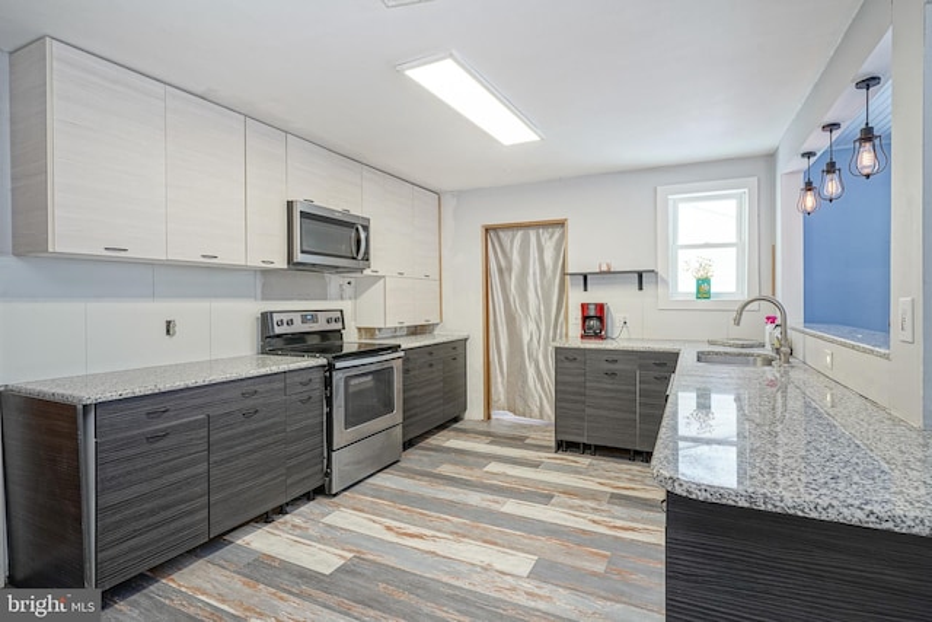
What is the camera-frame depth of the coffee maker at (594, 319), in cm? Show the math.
Edges: (594, 302), (594, 339)
Real size parallel to the image plane: about 32.7 cm
Size in the image = 339 - 302 = 37 px
Focal length: about 490 px
Depth = focal length * real size / size in the image = 490 * 32.7 / 37 = 433.1 cm
